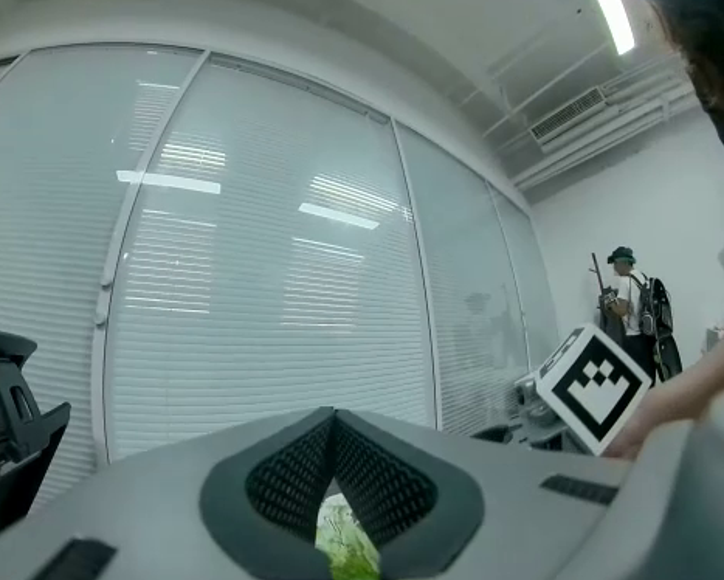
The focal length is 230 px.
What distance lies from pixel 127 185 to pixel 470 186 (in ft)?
6.24

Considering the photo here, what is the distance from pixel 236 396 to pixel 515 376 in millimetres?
1546

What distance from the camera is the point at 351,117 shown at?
41.88 inches

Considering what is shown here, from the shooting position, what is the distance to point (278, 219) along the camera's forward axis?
0.70m

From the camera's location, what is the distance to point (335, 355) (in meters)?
0.70

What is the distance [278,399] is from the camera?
574 mm

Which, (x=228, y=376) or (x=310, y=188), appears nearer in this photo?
(x=228, y=376)

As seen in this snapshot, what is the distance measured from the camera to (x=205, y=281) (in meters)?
0.54

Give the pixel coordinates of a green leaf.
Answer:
(348, 559)

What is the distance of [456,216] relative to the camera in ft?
4.34

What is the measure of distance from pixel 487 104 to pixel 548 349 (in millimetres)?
2484

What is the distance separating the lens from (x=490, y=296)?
1.32 metres

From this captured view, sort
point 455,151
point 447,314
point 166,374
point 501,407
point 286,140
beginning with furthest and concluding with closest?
1. point 455,151
2. point 501,407
3. point 447,314
4. point 286,140
5. point 166,374

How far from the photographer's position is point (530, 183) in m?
2.31

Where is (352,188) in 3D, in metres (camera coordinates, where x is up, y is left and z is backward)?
(0.415, 0.032, -0.915)

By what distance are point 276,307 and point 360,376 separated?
1.125 feet

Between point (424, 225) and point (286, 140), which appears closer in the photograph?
point (286, 140)

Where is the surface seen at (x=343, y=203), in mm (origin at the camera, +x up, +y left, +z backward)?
(330, 67, -866)
